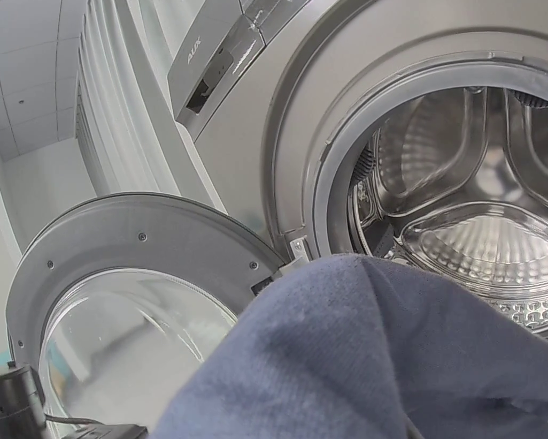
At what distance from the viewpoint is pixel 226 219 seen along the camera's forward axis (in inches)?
13.18

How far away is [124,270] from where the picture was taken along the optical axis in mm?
310

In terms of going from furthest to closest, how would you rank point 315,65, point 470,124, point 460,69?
1. point 470,124
2. point 315,65
3. point 460,69

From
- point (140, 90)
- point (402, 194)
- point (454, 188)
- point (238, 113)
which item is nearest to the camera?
point (238, 113)

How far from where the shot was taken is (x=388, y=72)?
0.184 m

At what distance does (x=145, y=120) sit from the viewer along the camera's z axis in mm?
1359

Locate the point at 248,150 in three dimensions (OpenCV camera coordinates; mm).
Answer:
(-31, -80, 327)

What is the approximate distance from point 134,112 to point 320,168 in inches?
59.39

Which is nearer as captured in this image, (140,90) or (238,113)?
(238,113)

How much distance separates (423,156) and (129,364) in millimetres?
566

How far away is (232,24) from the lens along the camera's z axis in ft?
0.827

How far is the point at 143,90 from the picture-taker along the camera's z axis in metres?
1.309

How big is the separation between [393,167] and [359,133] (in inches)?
13.92

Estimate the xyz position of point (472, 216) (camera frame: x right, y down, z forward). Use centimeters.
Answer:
(35.8, -1.0, 42.0)

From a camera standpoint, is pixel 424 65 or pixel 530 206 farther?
pixel 530 206

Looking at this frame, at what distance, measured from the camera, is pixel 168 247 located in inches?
12.32

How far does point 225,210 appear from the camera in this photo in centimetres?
42.2

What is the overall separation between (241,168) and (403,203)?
352mm

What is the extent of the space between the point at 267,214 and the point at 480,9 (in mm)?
298

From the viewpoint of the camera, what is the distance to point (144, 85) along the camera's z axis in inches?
51.74

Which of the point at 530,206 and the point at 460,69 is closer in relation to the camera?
the point at 460,69

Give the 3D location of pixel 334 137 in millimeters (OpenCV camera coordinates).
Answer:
(51, -73, 237)

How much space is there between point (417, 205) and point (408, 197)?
0.078ft
